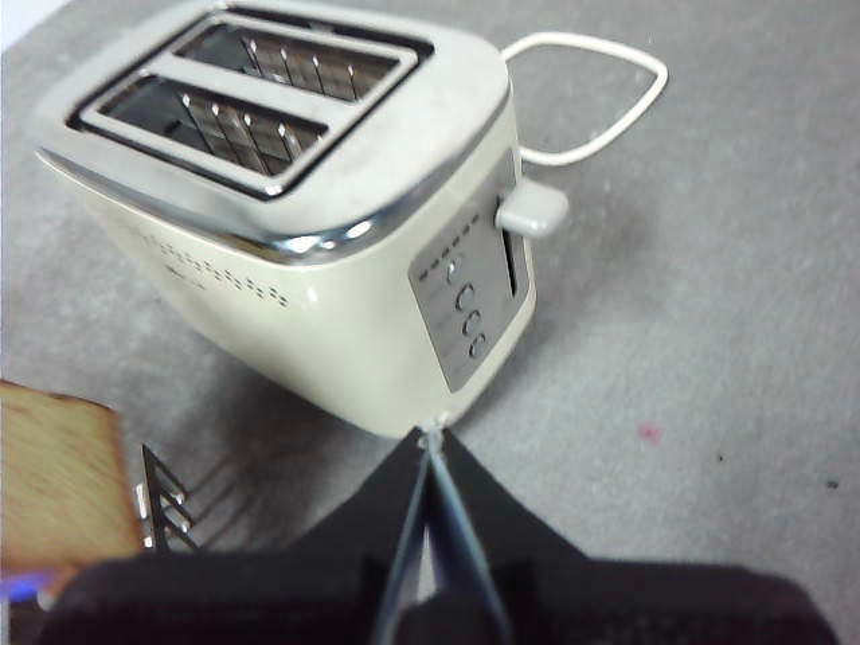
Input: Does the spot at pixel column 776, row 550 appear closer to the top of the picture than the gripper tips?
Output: no
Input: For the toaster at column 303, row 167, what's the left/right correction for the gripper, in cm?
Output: left 5.6 cm
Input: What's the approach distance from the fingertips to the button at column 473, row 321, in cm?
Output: ~17.4 cm
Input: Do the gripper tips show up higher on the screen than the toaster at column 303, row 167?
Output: no
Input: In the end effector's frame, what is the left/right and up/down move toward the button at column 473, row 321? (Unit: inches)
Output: right 0.7 in; down 1.6 in
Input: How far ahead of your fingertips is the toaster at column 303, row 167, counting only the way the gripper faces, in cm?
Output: ~14.0 cm
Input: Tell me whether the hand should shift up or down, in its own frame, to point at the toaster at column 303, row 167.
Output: up
